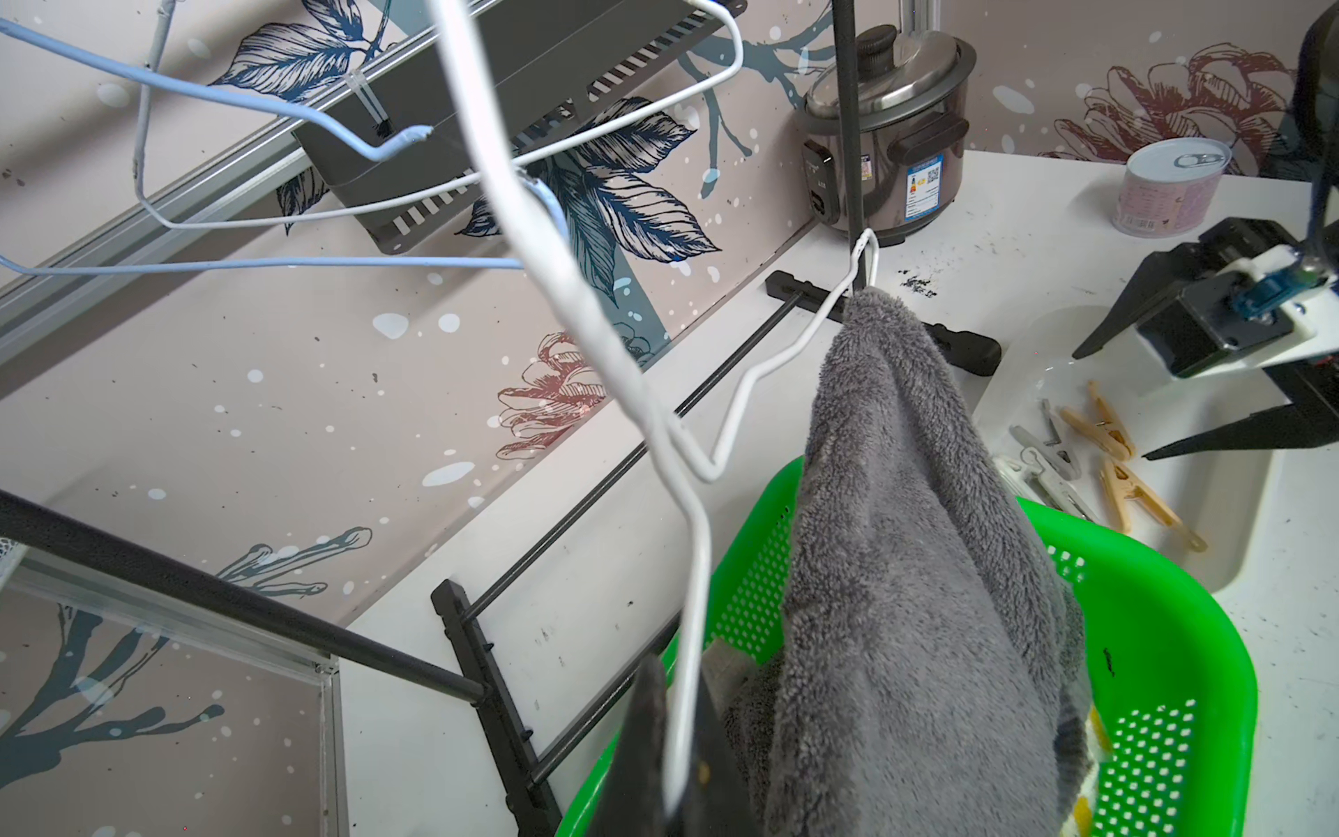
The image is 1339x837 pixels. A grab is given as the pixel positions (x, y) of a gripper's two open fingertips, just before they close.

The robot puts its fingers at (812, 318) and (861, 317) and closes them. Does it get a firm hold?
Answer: Yes

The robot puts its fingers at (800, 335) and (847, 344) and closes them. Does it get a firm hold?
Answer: Yes

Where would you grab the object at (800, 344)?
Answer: [[812, 312], [864, 317]]

